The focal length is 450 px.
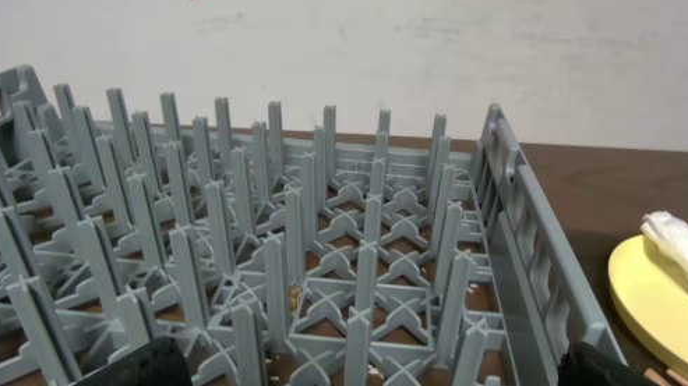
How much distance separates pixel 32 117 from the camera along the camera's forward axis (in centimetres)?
45.5

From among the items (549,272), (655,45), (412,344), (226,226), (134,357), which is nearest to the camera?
(134,357)

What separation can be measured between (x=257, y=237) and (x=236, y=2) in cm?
30.8

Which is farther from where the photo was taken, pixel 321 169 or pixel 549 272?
pixel 321 169

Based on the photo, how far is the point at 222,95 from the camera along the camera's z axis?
0.604m

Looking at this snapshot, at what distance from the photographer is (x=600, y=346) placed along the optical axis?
19.1 cm

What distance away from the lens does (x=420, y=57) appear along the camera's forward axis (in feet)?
1.863

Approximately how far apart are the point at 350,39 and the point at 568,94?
0.294 m

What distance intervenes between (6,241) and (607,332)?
32.2cm

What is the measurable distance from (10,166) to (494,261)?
1.570 ft

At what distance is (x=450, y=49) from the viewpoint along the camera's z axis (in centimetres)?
56.1

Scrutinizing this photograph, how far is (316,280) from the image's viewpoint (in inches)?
13.27

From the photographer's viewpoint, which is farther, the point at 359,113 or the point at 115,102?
the point at 359,113

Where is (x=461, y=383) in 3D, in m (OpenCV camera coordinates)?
(0.057, 0.092, 0.214)

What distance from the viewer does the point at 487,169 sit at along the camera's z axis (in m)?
0.421

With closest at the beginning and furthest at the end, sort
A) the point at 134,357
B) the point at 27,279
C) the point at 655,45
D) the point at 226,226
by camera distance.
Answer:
the point at 134,357, the point at 27,279, the point at 226,226, the point at 655,45

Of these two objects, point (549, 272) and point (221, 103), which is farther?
point (221, 103)

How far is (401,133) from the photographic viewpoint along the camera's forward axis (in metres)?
0.620

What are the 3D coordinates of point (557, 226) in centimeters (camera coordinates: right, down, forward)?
(12.6, 2.0, 26.0)

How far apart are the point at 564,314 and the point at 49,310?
0.261m

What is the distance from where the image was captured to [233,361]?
10.76 inches

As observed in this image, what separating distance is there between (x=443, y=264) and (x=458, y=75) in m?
0.338

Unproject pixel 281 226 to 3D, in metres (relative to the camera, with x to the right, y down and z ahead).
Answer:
(-0.054, 0.030, 0.404)
